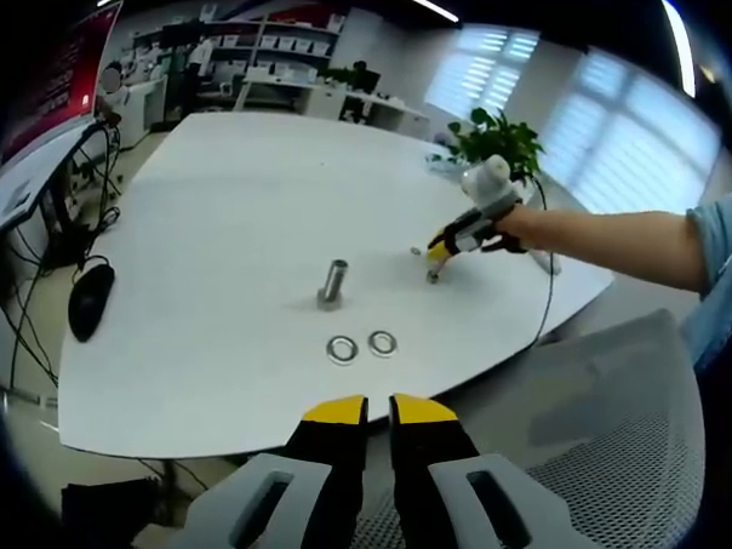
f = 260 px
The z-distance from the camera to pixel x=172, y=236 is 0.311 meters.
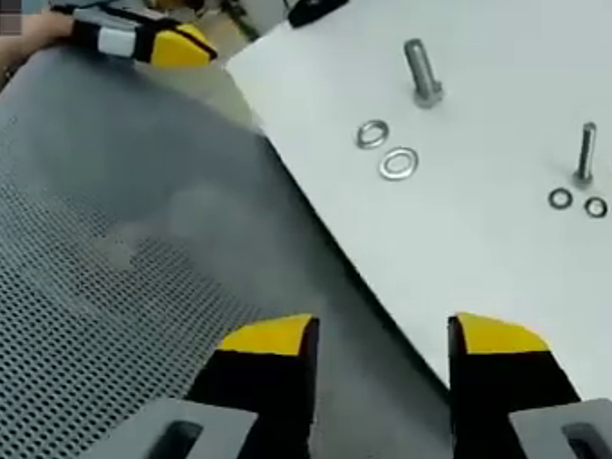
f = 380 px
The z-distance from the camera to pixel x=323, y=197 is 0.348 meters.
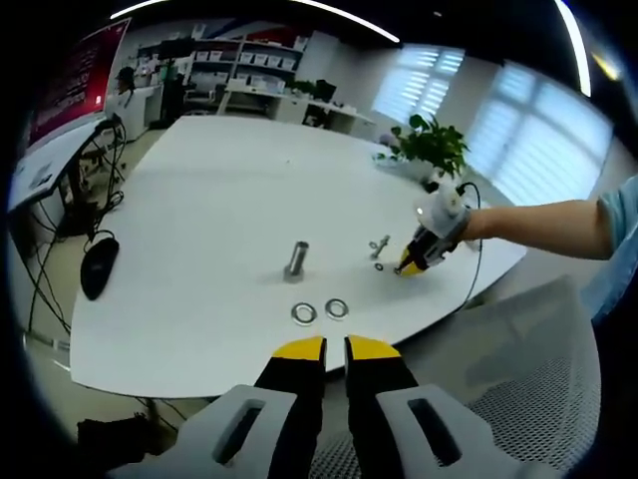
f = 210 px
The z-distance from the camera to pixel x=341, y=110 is 2.988 meters.
